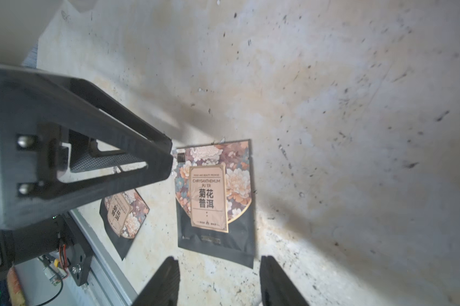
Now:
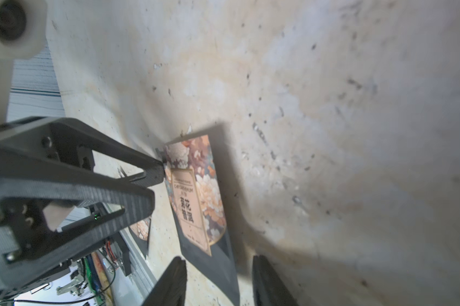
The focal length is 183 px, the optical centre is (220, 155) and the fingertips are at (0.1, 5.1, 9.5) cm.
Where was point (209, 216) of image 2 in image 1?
[233, 199]
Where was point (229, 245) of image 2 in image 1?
[248, 220]
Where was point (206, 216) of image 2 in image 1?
[230, 199]
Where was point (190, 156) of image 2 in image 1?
[223, 155]
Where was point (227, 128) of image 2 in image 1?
[258, 144]
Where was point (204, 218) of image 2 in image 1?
[227, 202]
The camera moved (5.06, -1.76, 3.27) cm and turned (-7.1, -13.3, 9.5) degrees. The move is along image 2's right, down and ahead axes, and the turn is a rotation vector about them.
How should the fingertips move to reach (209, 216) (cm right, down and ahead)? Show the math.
Match in image 1: (233, 199)
Lens distortion: small
With the camera's turn undone = (233, 199) rotated by (7.1, 13.3, -9.5) degrees = (282, 171)
Shift in x = 282 - 209 = 73 px
Pixels from centre = 282 - 220 = 62 px
Depth = (focal length · move right - pixels from centre · move ahead) / shift = (183 · 5.06 - 62 · 3.27) / 73 = (925.98 - 202.74) / 73 = 723.24 / 73 = 9.9 cm
Right of the camera ≈ -0.6 cm
Down from the camera ≈ 3.1 cm
From the fingertips = (right, down, depth) - fingertips = (-0.6, 3.1, 9.9) - (0.1, 5.1, 9.5) = (-0.7, -2.0, 0.4) cm
Is that point where the fingertips would close? maybe
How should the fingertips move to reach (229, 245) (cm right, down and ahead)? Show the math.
Match in image 1: (248, 220)
Lens distortion: small
With the camera's turn undone = (248, 220) rotated by (7.1, 13.3, -9.5) degrees = (301, 190)
Shift in x = 301 - 229 = 72 px
Pixels from centre = 301 - 220 = 81 px
Depth = (focal length · move right - pixels from centre · move ahead) / shift = (183 · 5.06 - 81 · 3.27) / 72 = (925.98 - 264.87) / 72 = 661.11 / 72 = 9.2 cm
Right of the camera ≈ 0.5 cm
Down from the camera ≈ 4.2 cm
From the fingertips = (right, down, depth) - fingertips = (0.5, 4.2, 9.2) - (0.1, 5.1, 9.5) = (0.4, -0.9, -0.3) cm
Is that point where the fingertips would close? yes
